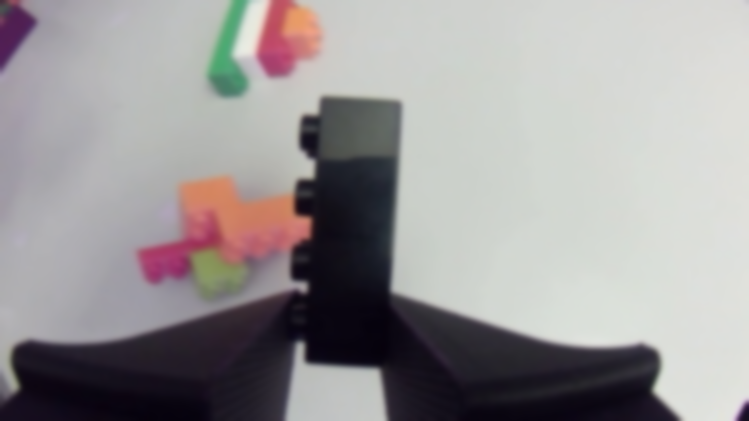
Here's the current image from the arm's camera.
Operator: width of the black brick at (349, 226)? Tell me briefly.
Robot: 0.9 inches or so.
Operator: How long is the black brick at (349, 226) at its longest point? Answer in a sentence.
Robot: It measures roughly 2.9 inches.
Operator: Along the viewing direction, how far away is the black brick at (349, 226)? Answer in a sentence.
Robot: The camera is 4.0 inches from the black brick at (349, 226).
